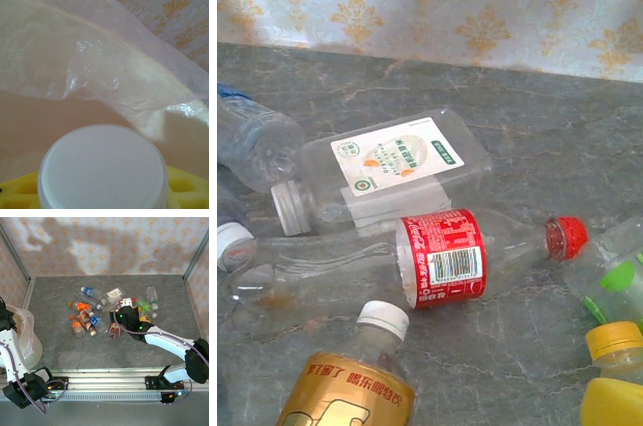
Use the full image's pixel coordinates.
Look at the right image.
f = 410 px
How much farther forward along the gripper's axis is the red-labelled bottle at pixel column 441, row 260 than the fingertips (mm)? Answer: The forward distance from the fingertips along the tool axis to the red-labelled bottle at pixel column 441, row 260 is 150 mm.
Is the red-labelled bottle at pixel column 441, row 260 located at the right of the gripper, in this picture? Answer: Yep.
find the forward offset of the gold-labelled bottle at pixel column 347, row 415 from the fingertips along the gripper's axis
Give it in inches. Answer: The gold-labelled bottle at pixel column 347, row 415 lies ahead of the gripper tips, along the gripper axis, by 2.6 in.
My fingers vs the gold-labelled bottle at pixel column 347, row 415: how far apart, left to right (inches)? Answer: Laterally, the gold-labelled bottle at pixel column 347, row 415 lies away from the gripper tips by 0.6 in to the left.
